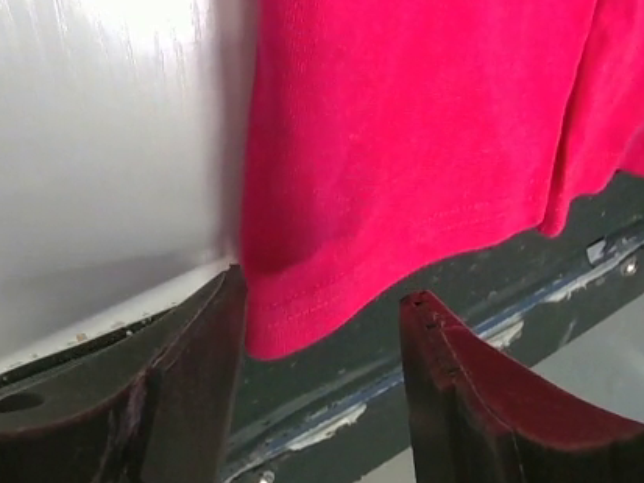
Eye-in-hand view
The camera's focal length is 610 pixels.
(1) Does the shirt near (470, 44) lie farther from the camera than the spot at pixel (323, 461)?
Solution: no
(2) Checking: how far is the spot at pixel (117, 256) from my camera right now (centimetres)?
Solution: 14.2
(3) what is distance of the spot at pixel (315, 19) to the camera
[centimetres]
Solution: 12.6
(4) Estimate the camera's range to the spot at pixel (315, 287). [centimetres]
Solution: 17.0
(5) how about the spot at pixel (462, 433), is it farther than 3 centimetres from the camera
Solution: yes
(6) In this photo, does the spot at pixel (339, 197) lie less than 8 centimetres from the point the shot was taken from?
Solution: no
